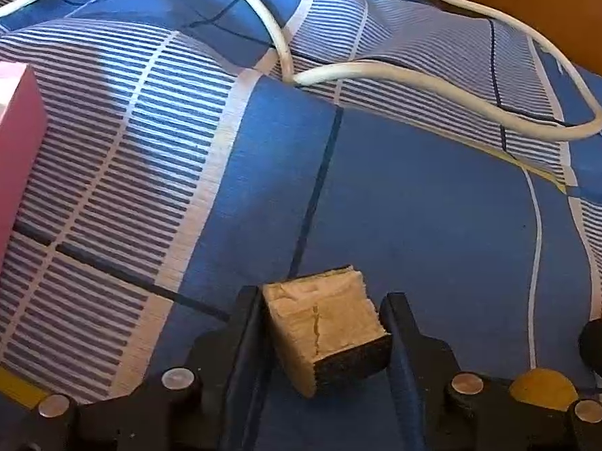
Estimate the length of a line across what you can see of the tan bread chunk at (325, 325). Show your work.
Actual span ~ 3.0 cm
Edges: (307, 275), (346, 381)
Span in pixels = sqrt((346 - 307)**2 + (381 - 275)**2) = 113 px
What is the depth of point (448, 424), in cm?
6.8
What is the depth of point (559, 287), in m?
0.150
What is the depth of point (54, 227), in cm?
11.8
